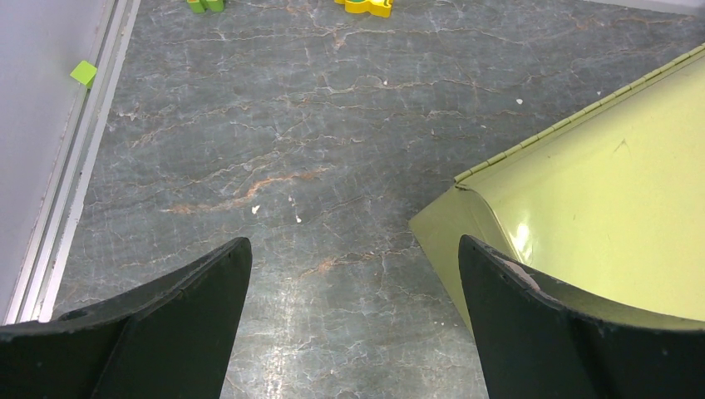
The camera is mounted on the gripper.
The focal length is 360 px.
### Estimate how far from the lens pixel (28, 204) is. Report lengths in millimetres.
412mm.

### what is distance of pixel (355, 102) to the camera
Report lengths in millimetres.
411mm.

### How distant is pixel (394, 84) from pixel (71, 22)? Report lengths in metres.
0.398m.

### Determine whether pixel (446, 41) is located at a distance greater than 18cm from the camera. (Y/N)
Y.

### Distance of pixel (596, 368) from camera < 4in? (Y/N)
Y.

